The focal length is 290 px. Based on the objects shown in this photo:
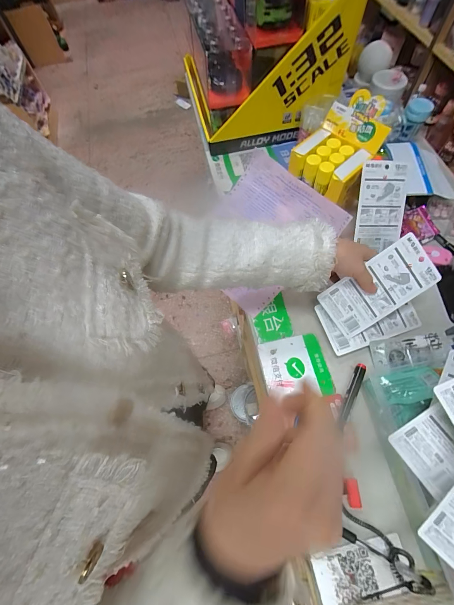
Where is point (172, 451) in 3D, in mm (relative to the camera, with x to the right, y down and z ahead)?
(-54, 148, 285)

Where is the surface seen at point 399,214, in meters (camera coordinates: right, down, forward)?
(0.305, -0.156, 0.508)

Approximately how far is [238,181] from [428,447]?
54.2 centimetres

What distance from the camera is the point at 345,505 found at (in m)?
0.366

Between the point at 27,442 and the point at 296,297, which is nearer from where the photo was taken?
the point at 27,442

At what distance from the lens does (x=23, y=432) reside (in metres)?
0.157

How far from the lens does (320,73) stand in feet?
1.831

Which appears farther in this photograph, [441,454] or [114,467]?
[441,454]

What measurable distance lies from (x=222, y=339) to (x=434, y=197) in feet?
3.399

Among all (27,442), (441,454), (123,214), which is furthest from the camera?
(441,454)

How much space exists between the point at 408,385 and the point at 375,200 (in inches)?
12.23

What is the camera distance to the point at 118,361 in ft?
0.705

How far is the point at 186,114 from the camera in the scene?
2103mm

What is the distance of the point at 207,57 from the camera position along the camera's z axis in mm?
519

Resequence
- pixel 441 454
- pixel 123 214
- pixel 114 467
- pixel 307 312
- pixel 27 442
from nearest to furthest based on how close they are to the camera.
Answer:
pixel 27 442, pixel 114 467, pixel 123 214, pixel 441 454, pixel 307 312

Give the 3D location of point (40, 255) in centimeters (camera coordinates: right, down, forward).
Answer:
(-11.5, -2.9, 17.7)

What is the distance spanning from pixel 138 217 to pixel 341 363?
1.187 feet

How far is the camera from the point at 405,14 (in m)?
1.395

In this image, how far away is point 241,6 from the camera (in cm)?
51.6

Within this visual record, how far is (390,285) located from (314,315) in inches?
4.74

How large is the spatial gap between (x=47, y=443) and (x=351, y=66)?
1.024 meters

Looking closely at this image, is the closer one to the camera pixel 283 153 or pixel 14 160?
pixel 14 160

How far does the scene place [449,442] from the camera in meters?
0.317
